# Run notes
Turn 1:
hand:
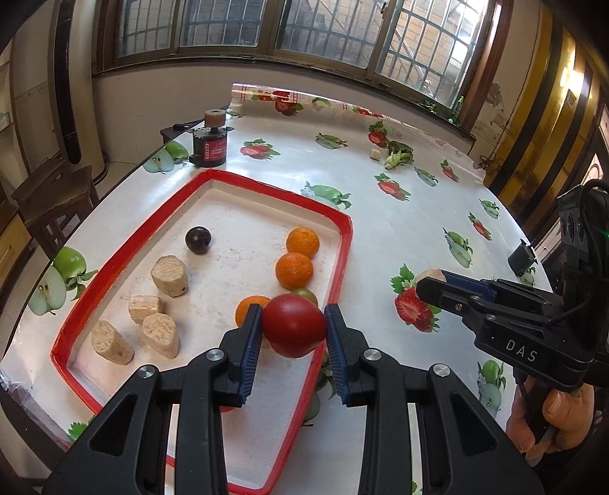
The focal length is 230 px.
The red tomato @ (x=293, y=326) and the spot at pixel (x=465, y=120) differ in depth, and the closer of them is the red tomato @ (x=293, y=326).
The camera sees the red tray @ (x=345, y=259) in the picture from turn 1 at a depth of 23.7 centimeters.
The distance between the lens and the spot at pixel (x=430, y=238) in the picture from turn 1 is 34.2 centimeters.
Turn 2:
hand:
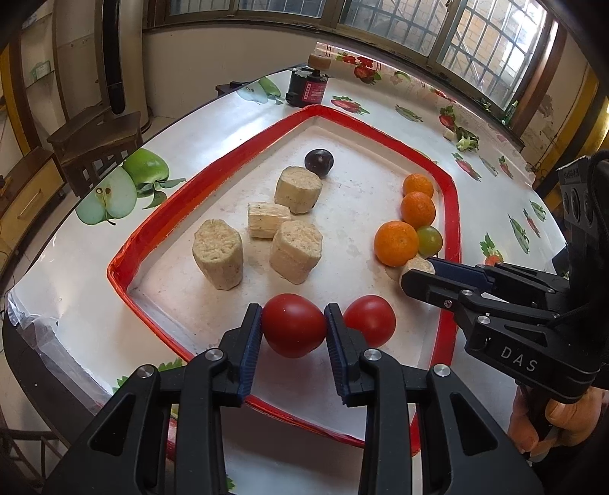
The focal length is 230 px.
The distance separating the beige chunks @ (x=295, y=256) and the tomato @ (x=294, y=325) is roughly 4.2 centimeters.
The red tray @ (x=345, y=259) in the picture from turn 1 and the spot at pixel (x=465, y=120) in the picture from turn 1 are 148.4 centimeters apart.
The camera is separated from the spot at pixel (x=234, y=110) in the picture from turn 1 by 53.4 centimeters.
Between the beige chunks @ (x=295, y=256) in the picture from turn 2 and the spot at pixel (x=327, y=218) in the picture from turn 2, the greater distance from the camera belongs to the spot at pixel (x=327, y=218) in the picture from turn 2.
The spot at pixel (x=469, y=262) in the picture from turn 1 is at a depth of 32.9 centimeters.
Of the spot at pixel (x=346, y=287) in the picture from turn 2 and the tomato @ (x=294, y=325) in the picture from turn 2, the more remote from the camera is the spot at pixel (x=346, y=287) in the picture from turn 2.
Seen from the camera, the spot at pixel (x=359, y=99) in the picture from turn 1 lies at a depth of 109.4 centimeters.
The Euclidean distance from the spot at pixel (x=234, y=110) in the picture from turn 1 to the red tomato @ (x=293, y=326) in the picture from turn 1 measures 61.1 centimeters.
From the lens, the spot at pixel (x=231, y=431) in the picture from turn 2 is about 9.4 centimeters away.
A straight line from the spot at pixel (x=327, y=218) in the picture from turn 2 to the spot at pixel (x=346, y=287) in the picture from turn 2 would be 6.1 centimeters long.
